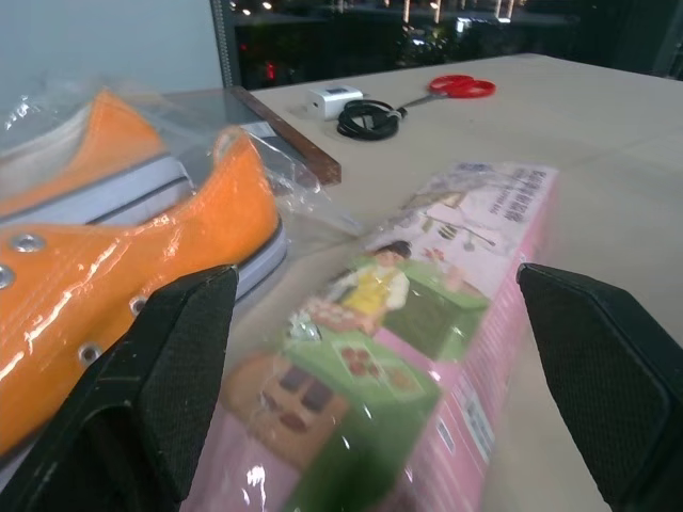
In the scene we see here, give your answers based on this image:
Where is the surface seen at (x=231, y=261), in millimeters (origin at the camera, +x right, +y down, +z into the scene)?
(-46, 2, 176)

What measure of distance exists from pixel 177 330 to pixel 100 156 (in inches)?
6.57

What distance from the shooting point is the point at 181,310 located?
7.1 centimetres

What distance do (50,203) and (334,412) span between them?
5.33 inches

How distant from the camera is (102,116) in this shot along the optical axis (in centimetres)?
22.1

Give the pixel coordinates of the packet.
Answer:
(426, 321)

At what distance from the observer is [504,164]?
0.742ft

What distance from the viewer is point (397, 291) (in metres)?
0.13

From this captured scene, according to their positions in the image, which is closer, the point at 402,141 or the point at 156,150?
the point at 156,150

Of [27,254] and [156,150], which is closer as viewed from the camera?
[27,254]

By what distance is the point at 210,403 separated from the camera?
0.09 metres

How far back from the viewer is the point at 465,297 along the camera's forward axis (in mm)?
136

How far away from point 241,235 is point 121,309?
0.06 meters

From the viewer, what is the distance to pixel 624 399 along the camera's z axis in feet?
0.21

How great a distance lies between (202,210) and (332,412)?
4.26 inches

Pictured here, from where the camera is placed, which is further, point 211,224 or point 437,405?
point 211,224

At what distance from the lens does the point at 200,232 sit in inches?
6.57

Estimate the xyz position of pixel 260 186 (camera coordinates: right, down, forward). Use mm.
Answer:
(-38, -34, 201)
